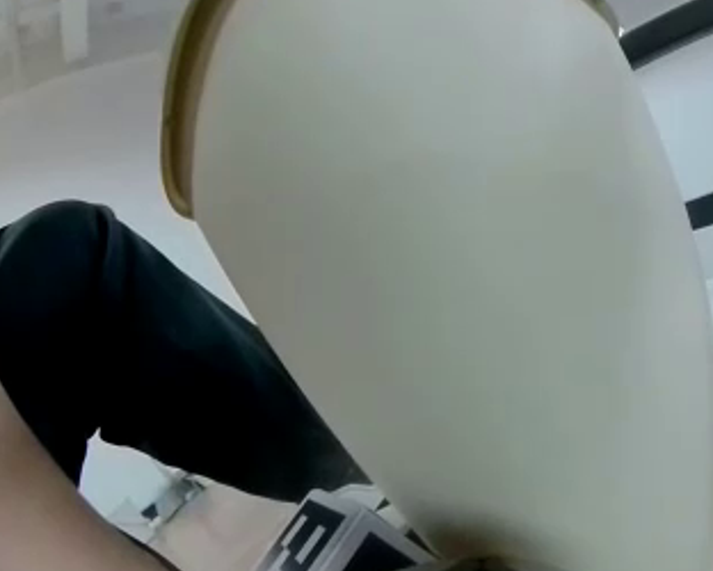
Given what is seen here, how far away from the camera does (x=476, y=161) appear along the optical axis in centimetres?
9.9

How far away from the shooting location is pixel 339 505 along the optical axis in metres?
0.129

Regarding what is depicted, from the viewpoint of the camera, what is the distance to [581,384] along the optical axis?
85 millimetres

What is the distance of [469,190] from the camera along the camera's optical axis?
0.097 meters

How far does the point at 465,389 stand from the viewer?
92 mm

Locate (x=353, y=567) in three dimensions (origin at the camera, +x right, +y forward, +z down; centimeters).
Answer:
(-0.9, 10.3, 10.0)

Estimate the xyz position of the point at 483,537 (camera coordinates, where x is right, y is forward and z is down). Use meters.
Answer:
(0.035, 0.084, 0.079)

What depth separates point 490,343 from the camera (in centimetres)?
9.1

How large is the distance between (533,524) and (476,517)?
0.75 inches

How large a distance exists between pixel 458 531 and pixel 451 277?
0.080 metres

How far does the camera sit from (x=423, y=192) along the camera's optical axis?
0.100 m

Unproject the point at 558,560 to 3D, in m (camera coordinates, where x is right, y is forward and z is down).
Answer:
(0.060, 0.074, 0.088)

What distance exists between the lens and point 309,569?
0.351 ft

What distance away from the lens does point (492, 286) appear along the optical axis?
0.306 feet
